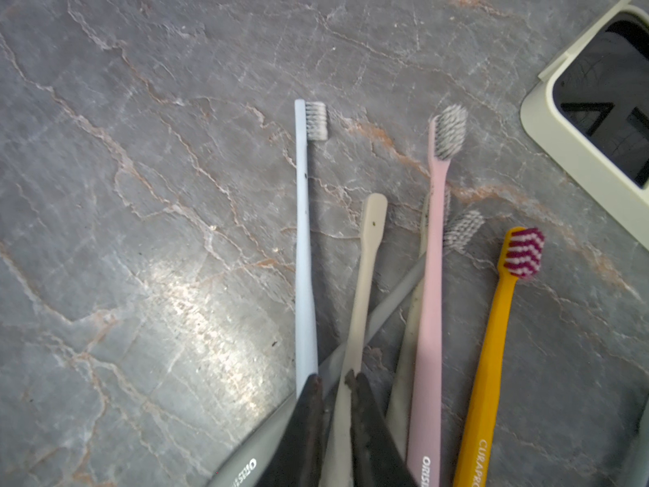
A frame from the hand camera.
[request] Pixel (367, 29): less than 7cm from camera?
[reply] No.
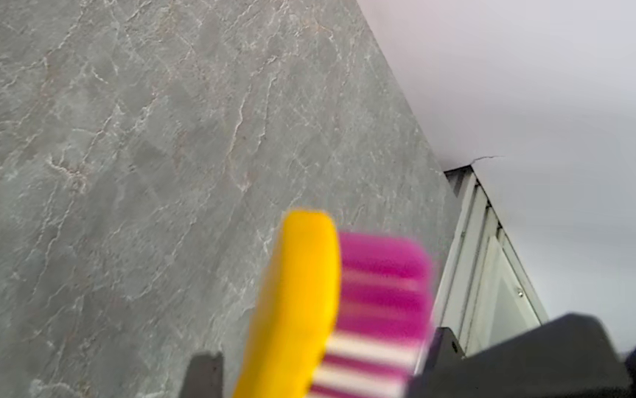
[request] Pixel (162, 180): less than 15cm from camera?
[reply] No.
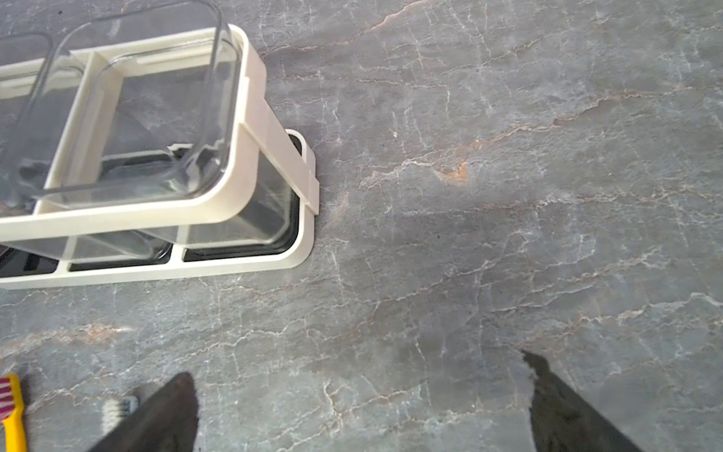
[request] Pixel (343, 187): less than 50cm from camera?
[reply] Yes.
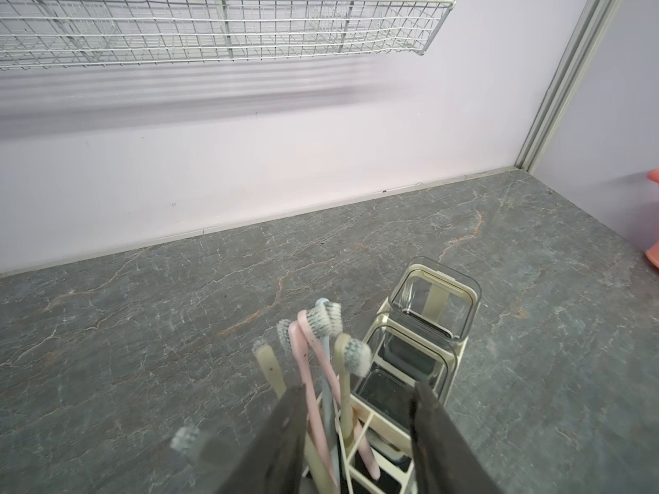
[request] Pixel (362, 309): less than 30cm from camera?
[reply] No.
